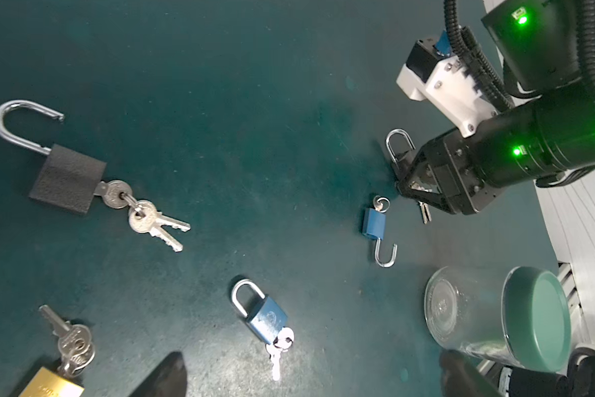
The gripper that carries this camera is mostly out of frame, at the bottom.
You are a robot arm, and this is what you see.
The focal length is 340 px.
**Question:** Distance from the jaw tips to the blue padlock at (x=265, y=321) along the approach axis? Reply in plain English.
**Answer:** 12.0 cm forward.

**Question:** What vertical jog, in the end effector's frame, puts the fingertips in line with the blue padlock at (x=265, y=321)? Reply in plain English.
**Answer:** It's 11.3 cm down in the gripper's frame.

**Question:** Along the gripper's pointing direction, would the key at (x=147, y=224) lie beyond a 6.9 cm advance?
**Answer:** Yes.

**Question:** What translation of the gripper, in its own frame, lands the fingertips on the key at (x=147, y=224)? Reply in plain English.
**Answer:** Move 10.5 cm left, 3.7 cm down and 12.7 cm forward.

